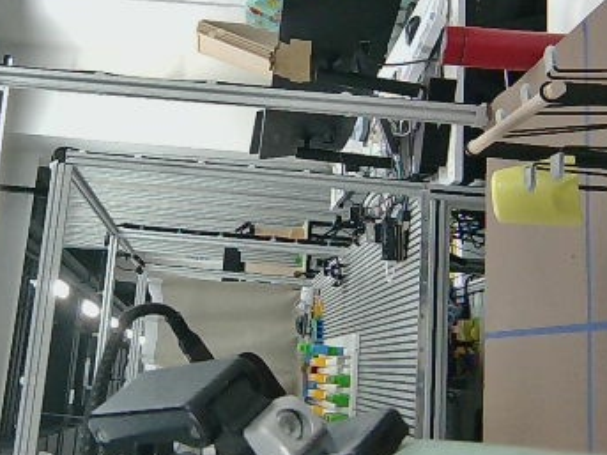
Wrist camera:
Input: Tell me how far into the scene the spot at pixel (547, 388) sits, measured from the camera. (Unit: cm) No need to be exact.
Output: ~116 centimeters
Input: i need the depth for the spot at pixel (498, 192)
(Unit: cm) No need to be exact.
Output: ~89 centimeters
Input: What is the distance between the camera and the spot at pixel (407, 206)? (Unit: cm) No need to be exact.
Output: ~222 centimeters
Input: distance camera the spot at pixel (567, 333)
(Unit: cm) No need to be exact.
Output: ~111 centimeters
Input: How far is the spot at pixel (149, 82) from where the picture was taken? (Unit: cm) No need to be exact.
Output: ~141 centimeters
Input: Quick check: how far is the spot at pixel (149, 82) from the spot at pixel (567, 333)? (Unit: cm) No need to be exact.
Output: ~78 centimeters
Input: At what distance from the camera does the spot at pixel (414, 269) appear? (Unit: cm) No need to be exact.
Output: ~210 centimeters
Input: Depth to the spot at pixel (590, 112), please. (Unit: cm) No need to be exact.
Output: ~107 centimeters
